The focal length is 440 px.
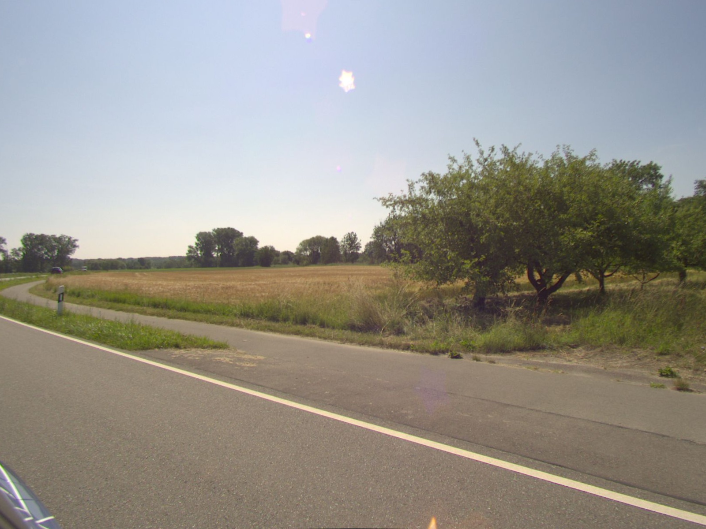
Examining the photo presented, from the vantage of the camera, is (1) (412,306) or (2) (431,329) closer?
(2) (431,329)

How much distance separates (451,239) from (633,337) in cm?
549

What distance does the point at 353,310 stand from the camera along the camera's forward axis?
1259cm

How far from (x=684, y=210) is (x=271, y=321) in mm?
22991

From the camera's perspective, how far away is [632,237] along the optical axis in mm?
14337

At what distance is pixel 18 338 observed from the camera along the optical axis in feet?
33.3

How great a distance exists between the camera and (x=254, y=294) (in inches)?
838

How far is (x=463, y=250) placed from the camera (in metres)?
13.8

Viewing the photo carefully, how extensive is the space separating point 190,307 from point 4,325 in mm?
5638

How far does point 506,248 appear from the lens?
45.9 ft

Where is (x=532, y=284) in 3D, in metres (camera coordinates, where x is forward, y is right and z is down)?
(17.40, 7.15, 0.79)

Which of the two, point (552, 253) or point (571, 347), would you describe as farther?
point (552, 253)

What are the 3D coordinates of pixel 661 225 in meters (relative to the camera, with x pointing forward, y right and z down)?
(14.83, 10.48, -1.28)

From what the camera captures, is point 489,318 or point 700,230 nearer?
point 489,318

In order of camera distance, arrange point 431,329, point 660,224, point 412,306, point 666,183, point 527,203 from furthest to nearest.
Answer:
1. point 666,183
2. point 660,224
3. point 527,203
4. point 412,306
5. point 431,329

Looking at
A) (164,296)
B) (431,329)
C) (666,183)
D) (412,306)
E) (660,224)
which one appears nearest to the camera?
(431,329)

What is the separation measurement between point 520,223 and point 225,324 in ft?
29.9

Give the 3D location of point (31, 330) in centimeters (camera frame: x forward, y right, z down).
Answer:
(1189, -861, 171)

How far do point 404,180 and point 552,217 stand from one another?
17.3ft

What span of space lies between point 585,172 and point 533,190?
149cm

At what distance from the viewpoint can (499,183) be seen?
15.1m

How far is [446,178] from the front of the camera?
1452 cm

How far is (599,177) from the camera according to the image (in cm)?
1210
